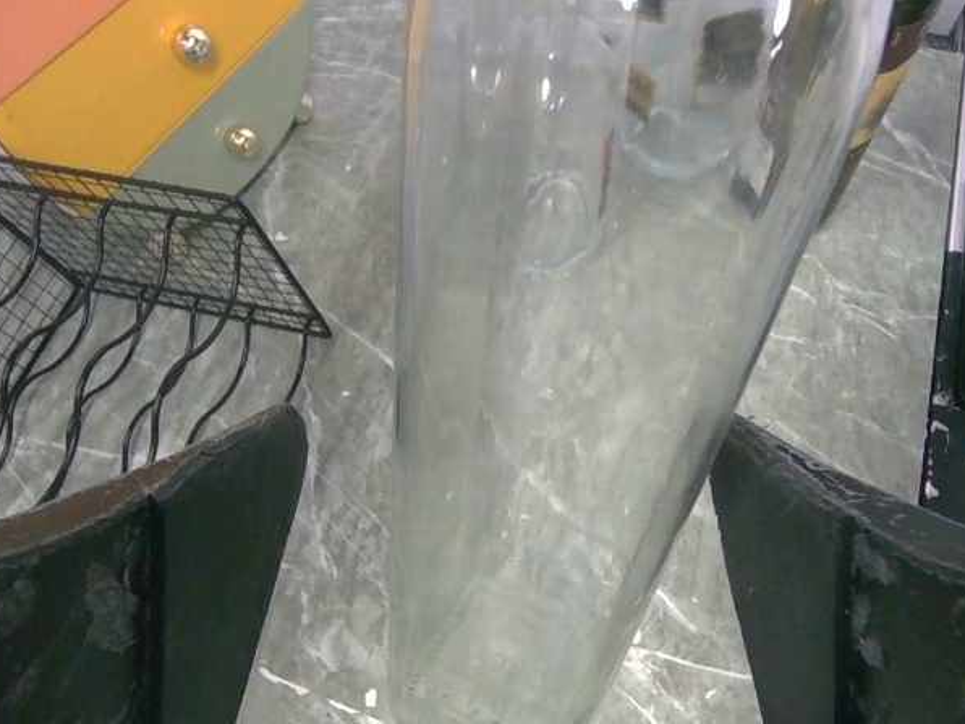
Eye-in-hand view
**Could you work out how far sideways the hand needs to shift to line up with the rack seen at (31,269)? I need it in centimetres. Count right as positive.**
-32.6

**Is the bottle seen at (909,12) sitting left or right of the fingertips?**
right

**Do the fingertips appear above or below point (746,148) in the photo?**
below

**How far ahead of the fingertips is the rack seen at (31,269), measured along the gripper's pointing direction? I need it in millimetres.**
239

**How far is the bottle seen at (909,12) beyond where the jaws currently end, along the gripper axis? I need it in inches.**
10.2

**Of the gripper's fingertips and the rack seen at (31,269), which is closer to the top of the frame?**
the rack seen at (31,269)

